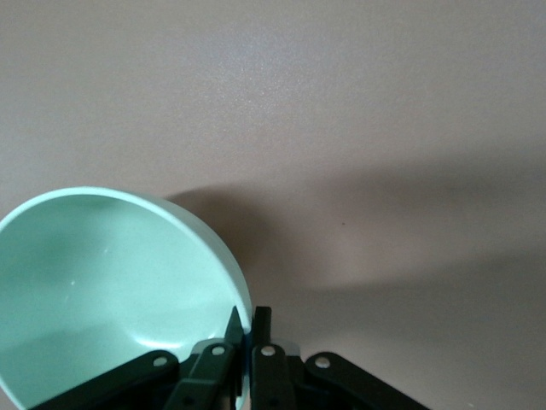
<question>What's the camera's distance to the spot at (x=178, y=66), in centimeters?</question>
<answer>18.7 centimeters.</answer>
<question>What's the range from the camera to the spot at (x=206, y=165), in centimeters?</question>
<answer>19.6 centimeters.</answer>
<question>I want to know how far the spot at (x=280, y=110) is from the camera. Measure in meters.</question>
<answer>0.180 meters.</answer>
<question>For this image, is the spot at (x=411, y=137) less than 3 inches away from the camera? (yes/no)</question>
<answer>No.</answer>
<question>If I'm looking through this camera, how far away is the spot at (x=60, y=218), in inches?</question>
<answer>6.4 inches.</answer>
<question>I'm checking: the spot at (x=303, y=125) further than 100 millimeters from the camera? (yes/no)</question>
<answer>Yes.</answer>
